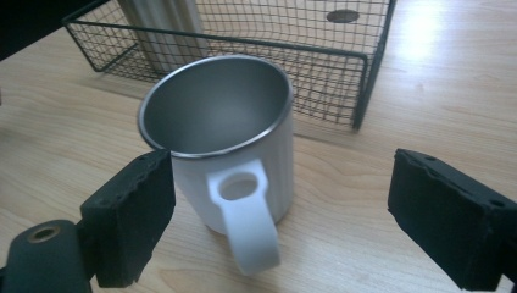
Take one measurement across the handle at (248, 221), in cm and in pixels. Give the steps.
Actual size ≈ 4.8 cm
Edge pixels: (232, 167), (264, 270)
Apparent size = sqrt((264 - 232)^2 + (270 - 167)^2) = 108 px
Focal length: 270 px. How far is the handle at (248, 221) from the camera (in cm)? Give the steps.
Depth = focal length * actual size / apparent size = 270 * 4.8 / 108 = 12.0 cm
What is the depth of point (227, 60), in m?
0.177
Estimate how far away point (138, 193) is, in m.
0.070
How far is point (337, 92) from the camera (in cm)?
29.2
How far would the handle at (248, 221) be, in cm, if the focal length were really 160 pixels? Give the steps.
Depth = focal length * actual size / apparent size = 160 * 4.8 / 108 = 7.1 cm
